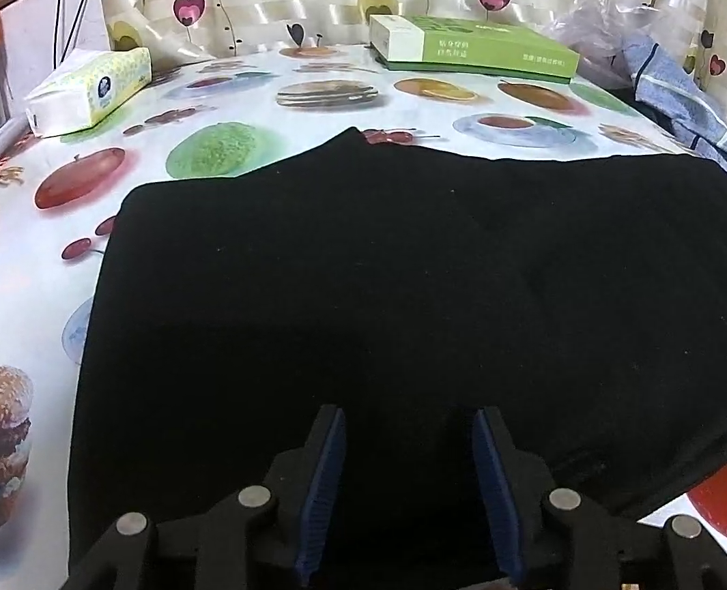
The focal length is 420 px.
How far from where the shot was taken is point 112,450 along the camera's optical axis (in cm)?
11.1

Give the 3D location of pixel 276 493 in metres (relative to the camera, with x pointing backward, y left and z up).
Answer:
(-0.077, 0.018, -0.040)

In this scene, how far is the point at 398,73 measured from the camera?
1.330 feet

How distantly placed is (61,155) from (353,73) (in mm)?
304

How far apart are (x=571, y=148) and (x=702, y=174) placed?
0.110 metres

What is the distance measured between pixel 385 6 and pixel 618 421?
1.967 ft

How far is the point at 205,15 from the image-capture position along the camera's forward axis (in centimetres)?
46.8

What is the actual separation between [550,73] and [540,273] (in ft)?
1.291

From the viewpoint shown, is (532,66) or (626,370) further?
(532,66)

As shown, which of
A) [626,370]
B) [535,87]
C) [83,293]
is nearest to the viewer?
[626,370]

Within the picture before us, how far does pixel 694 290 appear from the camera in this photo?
0.534ft

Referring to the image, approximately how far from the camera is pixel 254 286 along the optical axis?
15.6 cm

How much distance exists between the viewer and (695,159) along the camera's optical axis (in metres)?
0.246

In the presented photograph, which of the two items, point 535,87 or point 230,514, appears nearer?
point 230,514

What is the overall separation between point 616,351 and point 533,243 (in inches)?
2.59

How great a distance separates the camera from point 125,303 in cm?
15.0

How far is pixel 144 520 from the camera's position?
65 mm

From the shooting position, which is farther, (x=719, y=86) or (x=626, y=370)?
(x=719, y=86)

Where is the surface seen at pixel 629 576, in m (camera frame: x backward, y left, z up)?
(-0.054, -0.049, -0.053)

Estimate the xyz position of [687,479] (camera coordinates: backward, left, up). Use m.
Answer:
(-0.105, -0.113, -0.065)

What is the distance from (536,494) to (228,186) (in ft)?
0.627

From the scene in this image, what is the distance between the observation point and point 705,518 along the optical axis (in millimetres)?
99

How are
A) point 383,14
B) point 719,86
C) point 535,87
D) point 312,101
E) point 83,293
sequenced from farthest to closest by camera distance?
1. point 719,86
2. point 383,14
3. point 535,87
4. point 312,101
5. point 83,293
